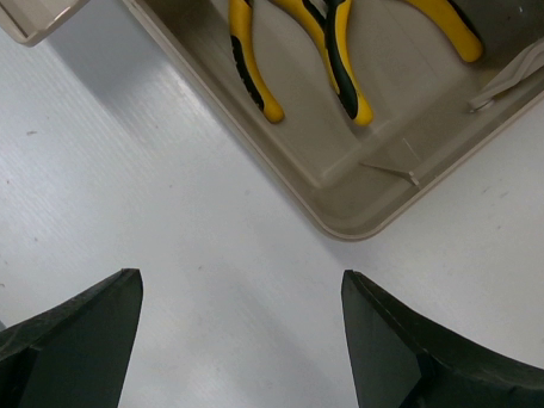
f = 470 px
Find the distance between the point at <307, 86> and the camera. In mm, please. 311 mm
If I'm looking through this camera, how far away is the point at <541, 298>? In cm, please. 34.0 cm
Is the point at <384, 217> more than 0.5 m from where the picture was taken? no
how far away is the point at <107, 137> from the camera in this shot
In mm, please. 313 mm
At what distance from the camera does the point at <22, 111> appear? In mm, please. 308 mm
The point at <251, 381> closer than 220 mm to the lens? no
